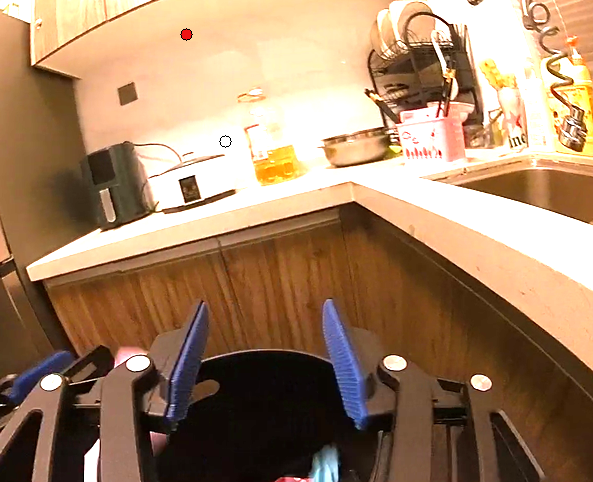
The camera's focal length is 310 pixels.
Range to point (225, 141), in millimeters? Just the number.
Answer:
1165
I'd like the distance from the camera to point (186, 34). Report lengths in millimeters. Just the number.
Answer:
1019
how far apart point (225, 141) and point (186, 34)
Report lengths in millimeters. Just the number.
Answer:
536
